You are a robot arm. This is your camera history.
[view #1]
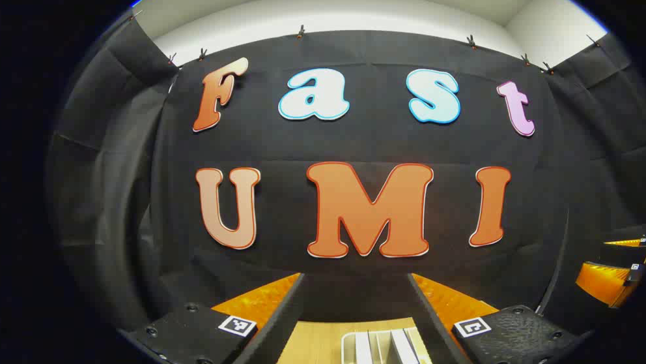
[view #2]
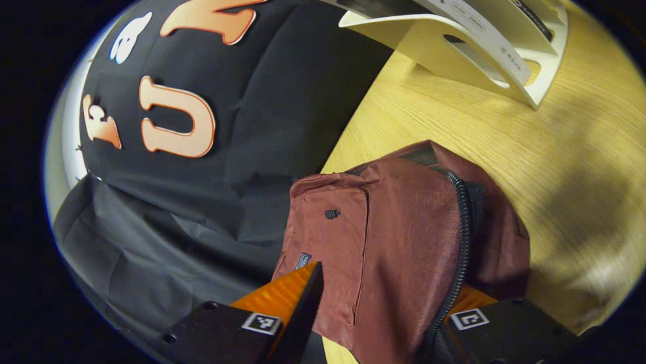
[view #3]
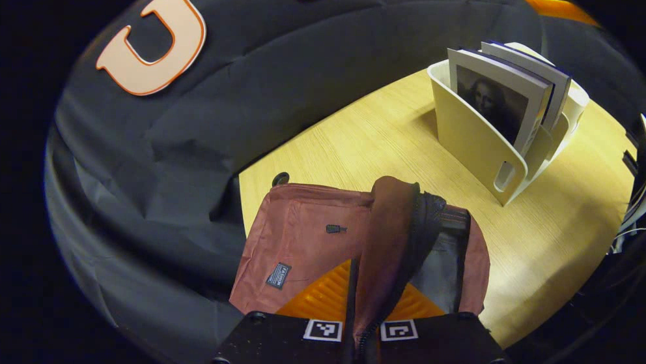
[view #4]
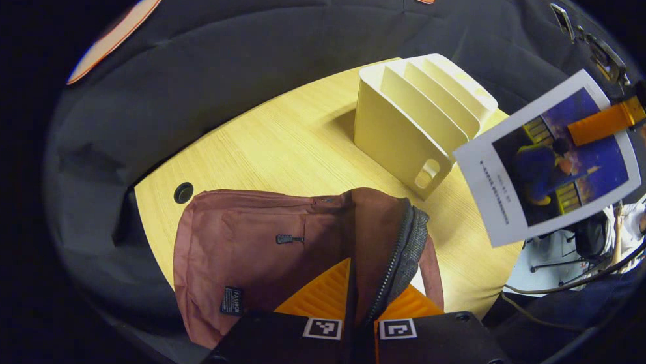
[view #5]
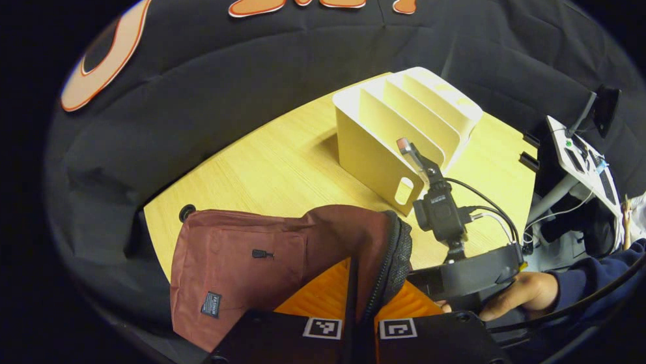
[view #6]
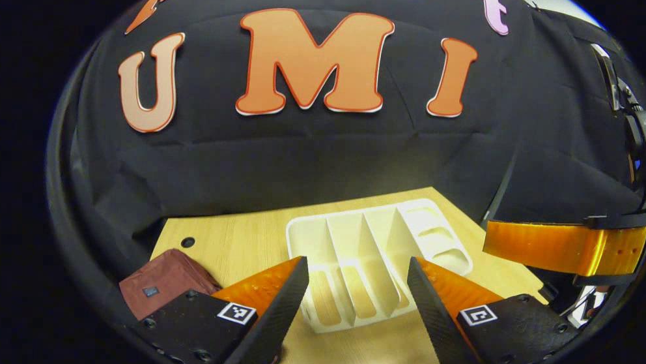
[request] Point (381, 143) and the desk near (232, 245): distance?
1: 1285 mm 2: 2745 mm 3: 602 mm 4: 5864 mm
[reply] 3
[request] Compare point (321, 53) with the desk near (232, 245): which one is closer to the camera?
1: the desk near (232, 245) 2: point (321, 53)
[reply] 2
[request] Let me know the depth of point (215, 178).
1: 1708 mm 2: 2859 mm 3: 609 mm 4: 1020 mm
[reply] 3
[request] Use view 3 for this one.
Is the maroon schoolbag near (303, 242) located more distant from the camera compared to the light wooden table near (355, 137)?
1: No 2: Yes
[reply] 1
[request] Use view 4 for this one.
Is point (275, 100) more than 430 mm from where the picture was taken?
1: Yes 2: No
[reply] 1
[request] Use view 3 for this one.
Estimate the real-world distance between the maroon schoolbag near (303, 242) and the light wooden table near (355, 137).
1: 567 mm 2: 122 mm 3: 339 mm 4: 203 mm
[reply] 3
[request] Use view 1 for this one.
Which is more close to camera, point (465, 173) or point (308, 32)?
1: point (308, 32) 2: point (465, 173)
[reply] 2
